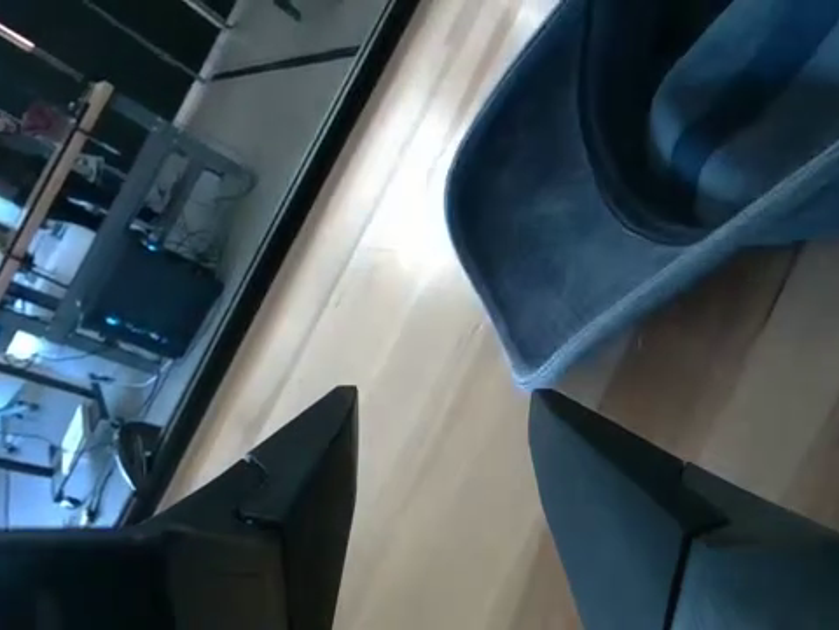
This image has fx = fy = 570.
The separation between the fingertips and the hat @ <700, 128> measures 18 cm.
